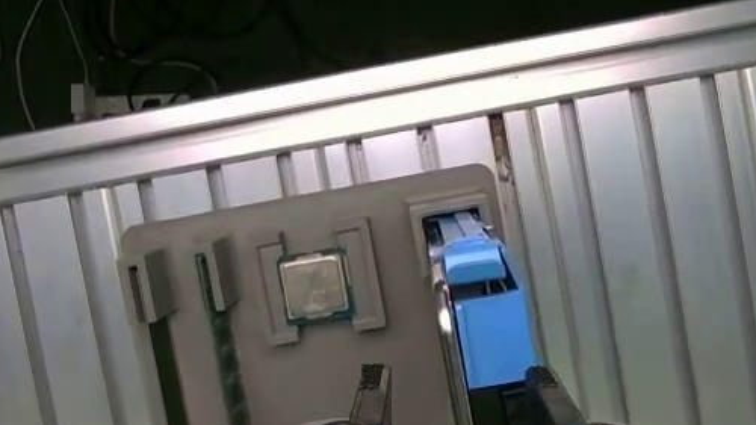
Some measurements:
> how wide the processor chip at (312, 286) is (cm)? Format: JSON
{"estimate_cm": 3.4}
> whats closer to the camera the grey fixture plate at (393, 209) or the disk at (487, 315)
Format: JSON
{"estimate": "disk"}
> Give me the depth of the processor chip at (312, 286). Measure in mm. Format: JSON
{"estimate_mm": 312}
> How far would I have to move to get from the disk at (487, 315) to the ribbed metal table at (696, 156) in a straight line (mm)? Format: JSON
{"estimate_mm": 214}
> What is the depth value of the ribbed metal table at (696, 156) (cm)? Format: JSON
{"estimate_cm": 33.2}
